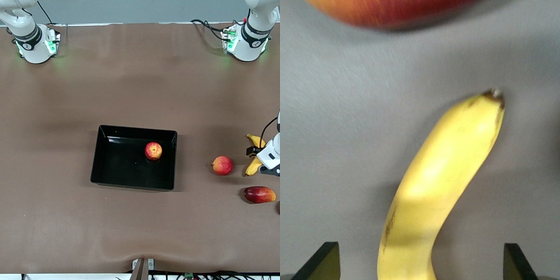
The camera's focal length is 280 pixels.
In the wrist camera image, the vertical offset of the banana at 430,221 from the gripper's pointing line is 0.8 inches up.
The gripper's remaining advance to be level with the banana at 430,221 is 0.3 inches.
